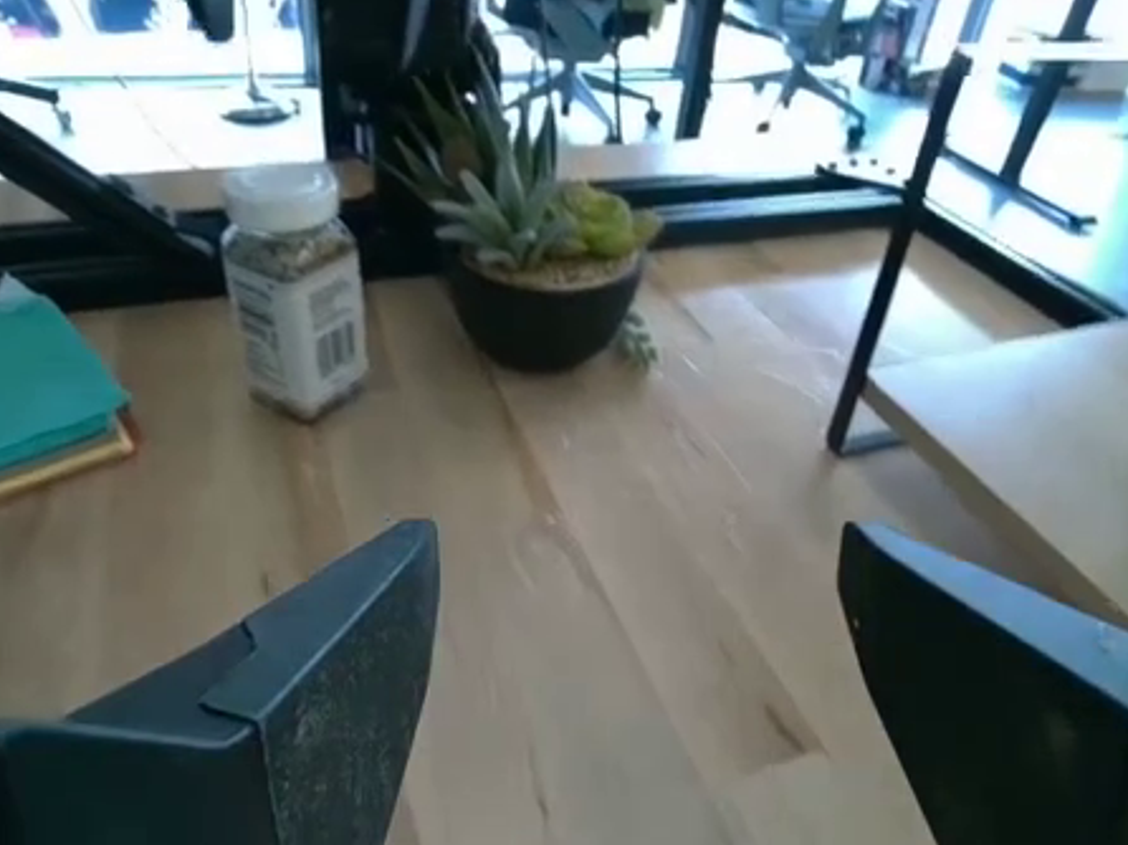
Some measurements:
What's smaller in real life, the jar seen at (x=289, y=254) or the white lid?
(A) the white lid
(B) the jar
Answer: A
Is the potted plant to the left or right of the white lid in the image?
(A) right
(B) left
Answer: A
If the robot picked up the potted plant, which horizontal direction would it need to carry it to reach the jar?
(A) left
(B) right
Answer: A
